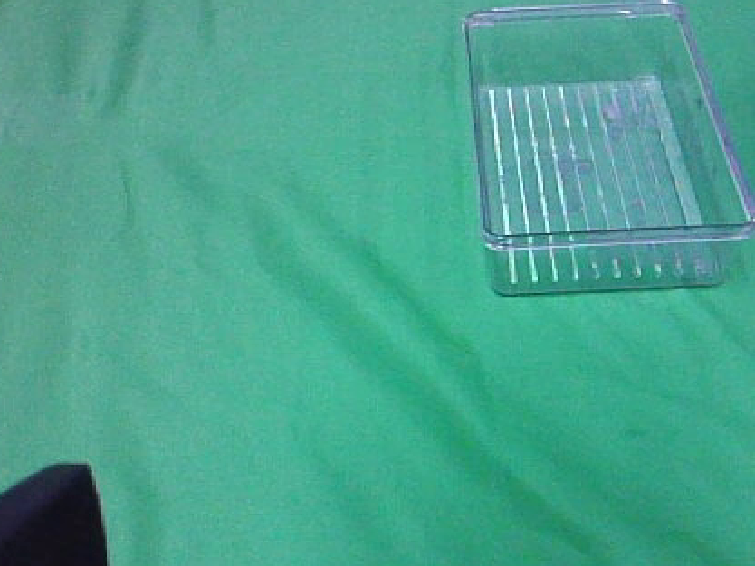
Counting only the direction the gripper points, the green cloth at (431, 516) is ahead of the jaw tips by 22.2 cm.
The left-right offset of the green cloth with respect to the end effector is 1.0 cm to the left.
